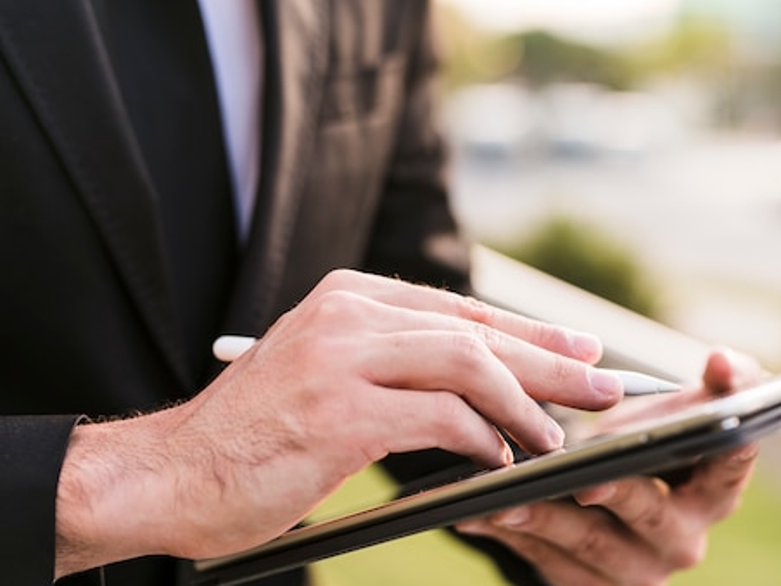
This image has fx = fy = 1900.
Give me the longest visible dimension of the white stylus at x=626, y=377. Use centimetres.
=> 17.0 cm
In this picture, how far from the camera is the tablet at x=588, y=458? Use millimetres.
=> 585 mm
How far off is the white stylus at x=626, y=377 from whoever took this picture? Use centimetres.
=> 67.0 cm
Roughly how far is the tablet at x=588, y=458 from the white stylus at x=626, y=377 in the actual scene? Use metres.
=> 0.090 m
